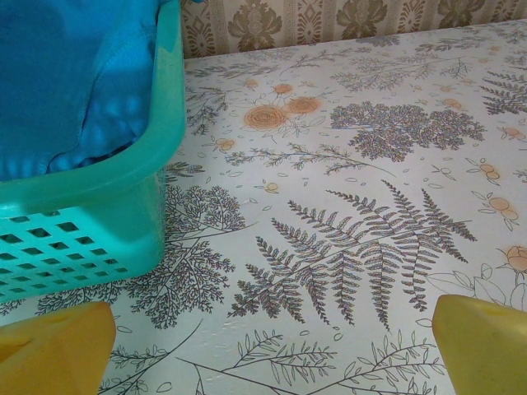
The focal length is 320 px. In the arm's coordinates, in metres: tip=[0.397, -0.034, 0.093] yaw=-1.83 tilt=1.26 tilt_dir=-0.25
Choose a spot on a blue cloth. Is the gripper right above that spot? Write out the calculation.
Blue cloth: pixel (77, 57)
Spot straight below the gripper: (280, 391)
Error right in the picture ~ -0.191 m
Error up in the picture ~ 0.283 m
Picture right, in the arm's axes = (cos(yaw), sin(yaw)) = (cos(-1.83), sin(-1.83)) = (-0.256, -0.967)
Picture up, in the arm's axes = (-sin(yaw), cos(yaw)) = (0.967, -0.256)
Move = error right * picture right + error up * picture up = -0.191 * (-0.256, -0.967) + 0.283 * (0.967, -0.256) = (0.323, 0.112) m
Goal = tip + move = (0.397, -0.034) + (0.323, 0.112) = (0.720, 0.078) m
Length of the move = sqrt(0.323**2 + 0.112**2) = 0.342 m
Lined up (within 0.02 m)? 0.342 >= 0.02, so no
